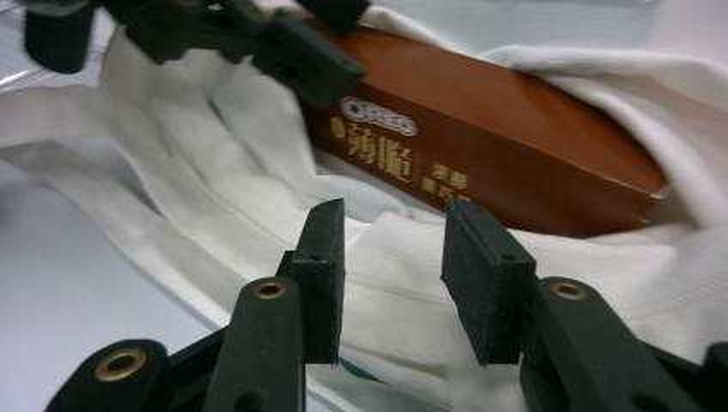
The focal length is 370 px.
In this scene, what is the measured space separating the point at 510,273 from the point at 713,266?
7.7cm

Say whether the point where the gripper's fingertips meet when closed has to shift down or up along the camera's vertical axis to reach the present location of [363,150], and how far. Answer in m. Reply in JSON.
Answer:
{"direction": "up", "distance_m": 0.033}

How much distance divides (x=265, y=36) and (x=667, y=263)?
0.511 ft

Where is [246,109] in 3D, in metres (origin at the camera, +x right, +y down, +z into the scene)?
(-0.058, -0.048, 0.186)

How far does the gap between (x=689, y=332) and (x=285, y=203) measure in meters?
0.143

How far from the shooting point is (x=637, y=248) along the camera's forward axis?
0.373 ft

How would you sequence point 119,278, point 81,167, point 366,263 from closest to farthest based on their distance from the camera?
1. point 366,263
2. point 119,278
3. point 81,167

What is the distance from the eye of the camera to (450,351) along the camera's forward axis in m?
0.112

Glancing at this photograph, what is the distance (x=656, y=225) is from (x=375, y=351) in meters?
0.098

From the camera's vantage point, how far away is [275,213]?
0.553ft

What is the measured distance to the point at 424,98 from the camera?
146 mm

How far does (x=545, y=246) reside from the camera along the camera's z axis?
99mm

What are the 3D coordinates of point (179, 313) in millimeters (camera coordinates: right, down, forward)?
(-72, 42, 145)

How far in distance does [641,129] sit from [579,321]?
0.101 m

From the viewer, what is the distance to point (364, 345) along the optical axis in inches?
4.65

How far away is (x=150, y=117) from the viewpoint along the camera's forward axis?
194 millimetres

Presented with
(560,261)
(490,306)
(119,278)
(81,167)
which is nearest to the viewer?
(490,306)

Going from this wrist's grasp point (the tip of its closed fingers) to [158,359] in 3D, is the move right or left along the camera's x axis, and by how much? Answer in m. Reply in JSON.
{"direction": "left", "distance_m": 0.040}

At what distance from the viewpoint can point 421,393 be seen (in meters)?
0.113

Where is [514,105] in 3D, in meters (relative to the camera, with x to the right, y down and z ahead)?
(0.057, -0.038, 0.141)

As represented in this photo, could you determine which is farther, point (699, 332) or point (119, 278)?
point (119, 278)

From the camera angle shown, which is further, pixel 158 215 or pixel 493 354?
pixel 158 215

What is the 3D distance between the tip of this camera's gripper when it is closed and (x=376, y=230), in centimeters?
1.9

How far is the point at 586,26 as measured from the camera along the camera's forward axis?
0.151 metres

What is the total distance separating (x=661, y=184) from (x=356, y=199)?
0.108 metres

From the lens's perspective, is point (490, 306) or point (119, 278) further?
point (119, 278)

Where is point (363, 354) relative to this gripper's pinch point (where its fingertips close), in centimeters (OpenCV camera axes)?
(-0.9, 4.0, 0.5)
